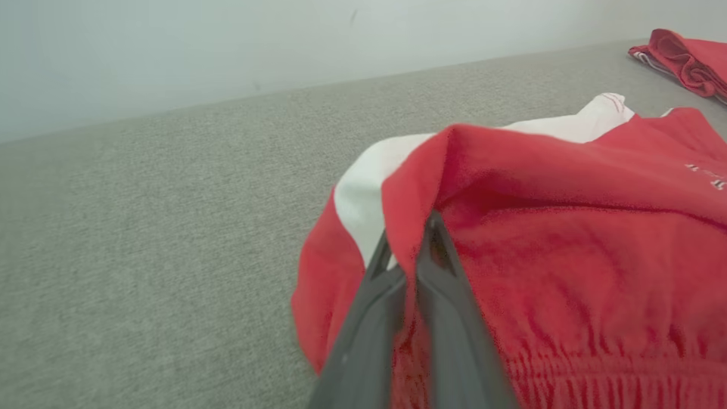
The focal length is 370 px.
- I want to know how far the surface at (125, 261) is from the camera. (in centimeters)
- 17.4 cm
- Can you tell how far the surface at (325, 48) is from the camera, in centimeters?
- 44.7 cm
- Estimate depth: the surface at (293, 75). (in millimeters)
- 454 mm
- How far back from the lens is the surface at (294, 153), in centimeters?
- 23.2 cm
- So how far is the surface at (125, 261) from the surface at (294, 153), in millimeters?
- 103 mm
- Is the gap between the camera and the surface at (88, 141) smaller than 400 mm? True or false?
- True
